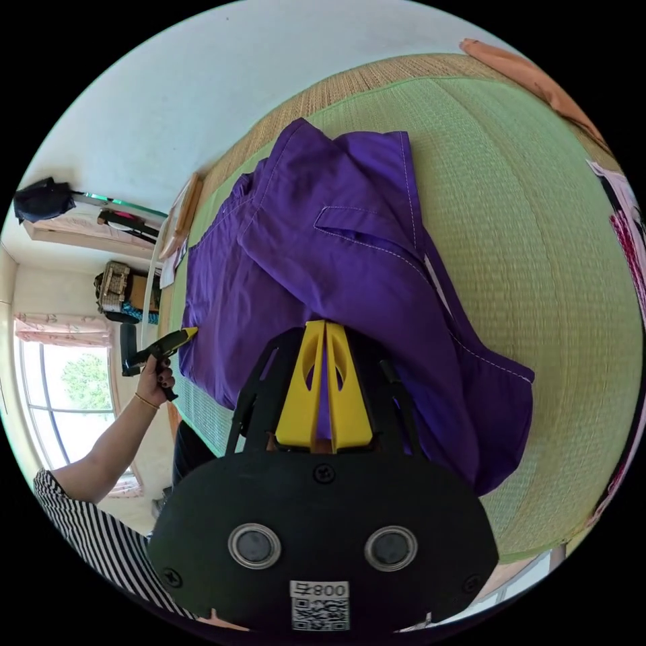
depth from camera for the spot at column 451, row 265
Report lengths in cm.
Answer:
12.1 cm
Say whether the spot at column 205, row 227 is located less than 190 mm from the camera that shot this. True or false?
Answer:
false
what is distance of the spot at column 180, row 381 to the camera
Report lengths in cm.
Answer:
47.9 cm
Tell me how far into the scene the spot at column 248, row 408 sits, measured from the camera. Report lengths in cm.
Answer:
6.9 cm
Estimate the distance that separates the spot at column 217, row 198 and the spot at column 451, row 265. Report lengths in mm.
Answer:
616 mm
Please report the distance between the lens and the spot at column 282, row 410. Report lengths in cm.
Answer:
6.8 cm
